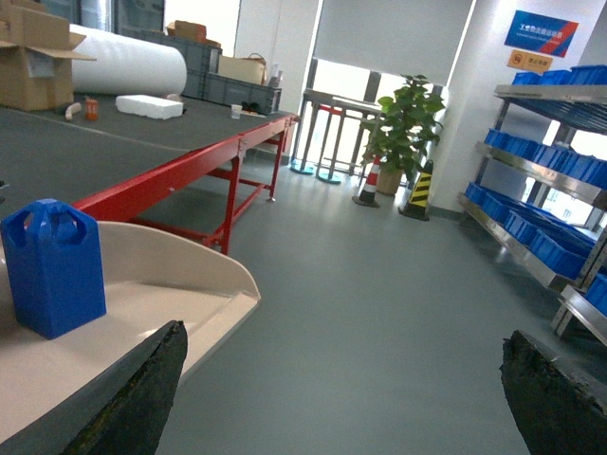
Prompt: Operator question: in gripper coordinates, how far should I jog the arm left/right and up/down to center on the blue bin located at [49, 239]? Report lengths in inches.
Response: 7.5 inches left, then 2.4 inches down

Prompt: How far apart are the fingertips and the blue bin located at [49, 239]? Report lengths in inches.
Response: about 9.7 inches

